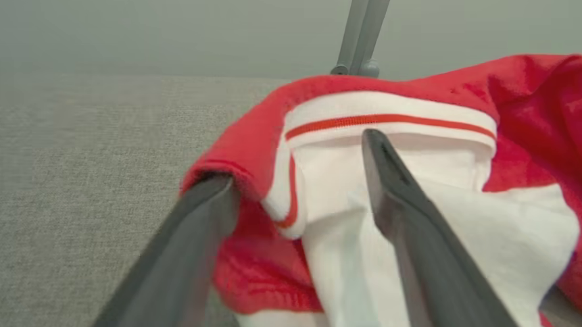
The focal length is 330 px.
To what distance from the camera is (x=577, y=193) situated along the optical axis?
17.2cm

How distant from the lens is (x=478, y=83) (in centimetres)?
16.4

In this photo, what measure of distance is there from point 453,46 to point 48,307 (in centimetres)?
72.5

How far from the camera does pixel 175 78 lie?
290 mm

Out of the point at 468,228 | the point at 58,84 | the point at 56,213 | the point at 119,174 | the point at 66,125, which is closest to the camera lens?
the point at 468,228

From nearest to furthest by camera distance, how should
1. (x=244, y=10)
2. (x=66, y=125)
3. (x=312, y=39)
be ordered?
(x=66, y=125)
(x=244, y=10)
(x=312, y=39)

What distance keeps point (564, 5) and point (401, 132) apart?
2.467ft

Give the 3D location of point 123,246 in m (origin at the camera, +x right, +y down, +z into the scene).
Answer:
(-0.081, 0.040, 0.164)

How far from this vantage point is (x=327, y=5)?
538mm

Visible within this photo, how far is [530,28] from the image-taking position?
63.4 cm

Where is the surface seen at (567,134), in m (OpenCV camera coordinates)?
(0.148, -0.015, 0.172)

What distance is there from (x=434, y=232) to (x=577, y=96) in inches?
6.16

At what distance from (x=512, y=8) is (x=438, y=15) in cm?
15.3

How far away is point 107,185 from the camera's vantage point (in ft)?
0.62

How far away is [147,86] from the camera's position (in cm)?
27.4

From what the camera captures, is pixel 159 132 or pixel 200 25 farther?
pixel 200 25

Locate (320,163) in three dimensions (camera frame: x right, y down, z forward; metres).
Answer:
(0.011, 0.000, 0.128)

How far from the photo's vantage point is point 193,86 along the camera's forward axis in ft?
0.93

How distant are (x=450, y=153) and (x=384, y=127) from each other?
37mm

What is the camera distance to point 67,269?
152 mm

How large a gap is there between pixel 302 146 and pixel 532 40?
2.534 feet

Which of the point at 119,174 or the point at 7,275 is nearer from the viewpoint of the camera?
the point at 7,275

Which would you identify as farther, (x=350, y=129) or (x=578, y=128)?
(x=578, y=128)
